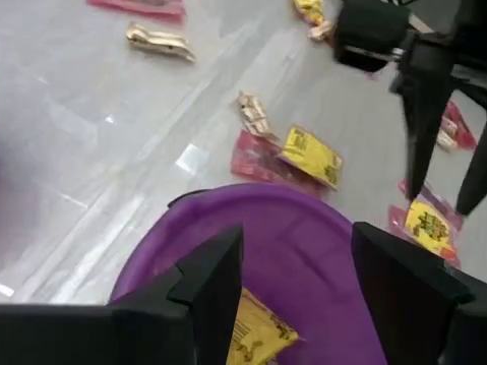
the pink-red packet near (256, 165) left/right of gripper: Left.
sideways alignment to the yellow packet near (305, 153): 3.2 cm right.
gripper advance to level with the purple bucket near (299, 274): 10.9 cm.
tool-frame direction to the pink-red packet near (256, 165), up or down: Down.
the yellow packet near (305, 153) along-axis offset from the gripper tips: 28.8 cm.
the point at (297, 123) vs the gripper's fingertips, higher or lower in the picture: Higher.
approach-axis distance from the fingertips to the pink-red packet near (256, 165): 25.5 cm.
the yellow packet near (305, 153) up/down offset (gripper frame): 4.3 cm down.
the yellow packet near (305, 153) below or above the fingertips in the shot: Above.
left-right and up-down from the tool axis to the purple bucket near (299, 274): 1.2 cm right and 8.9 cm down.
